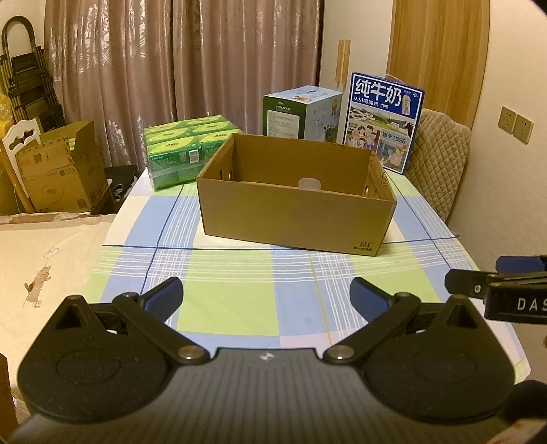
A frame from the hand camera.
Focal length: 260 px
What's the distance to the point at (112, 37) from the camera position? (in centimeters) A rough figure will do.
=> The camera sees the point at (112, 37) at a depth of 107 centimeters.
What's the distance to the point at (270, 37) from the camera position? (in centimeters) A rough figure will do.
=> The camera sees the point at (270, 37) at a depth of 122 centimeters.
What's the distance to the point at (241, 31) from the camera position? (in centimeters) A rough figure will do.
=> The camera sees the point at (241, 31) at a depth of 120 centimeters.
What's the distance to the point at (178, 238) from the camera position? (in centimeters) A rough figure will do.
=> The camera sees the point at (178, 238) at a depth of 48 centimeters.
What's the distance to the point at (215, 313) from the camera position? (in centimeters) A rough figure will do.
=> The camera sees the point at (215, 313) at a depth of 36 centimeters.
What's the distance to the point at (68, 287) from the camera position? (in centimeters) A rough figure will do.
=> The camera sees the point at (68, 287) at a depth of 64 centimeters.
